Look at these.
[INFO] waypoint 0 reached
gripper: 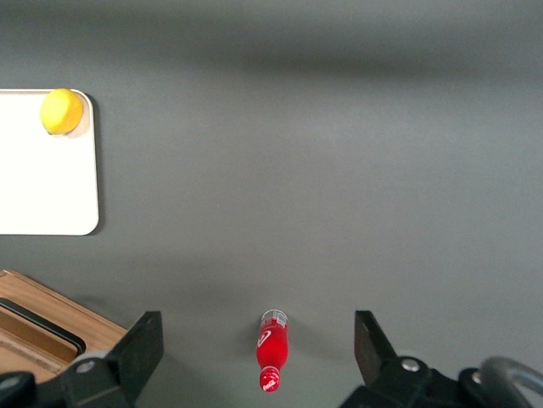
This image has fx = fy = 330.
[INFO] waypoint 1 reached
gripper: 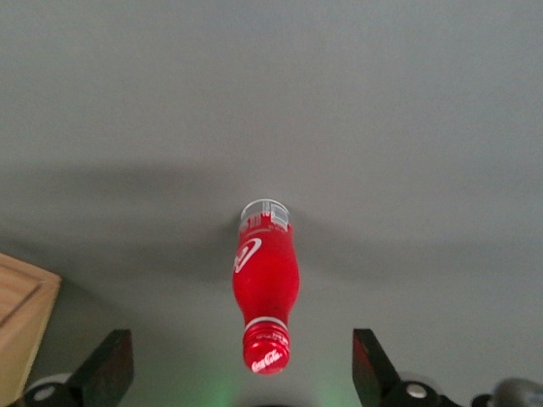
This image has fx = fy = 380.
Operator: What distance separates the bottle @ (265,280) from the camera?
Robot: 243mm
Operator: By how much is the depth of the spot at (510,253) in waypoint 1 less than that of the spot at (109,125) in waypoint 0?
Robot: 208mm
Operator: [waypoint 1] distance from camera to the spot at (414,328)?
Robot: 428mm
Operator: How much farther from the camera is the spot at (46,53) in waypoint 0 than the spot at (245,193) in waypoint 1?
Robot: 236mm
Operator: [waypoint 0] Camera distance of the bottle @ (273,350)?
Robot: 511mm
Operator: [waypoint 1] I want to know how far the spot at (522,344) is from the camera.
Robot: 443mm
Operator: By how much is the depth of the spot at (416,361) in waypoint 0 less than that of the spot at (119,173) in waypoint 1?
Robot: 253mm
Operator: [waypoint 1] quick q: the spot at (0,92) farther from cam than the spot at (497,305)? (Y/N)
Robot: N
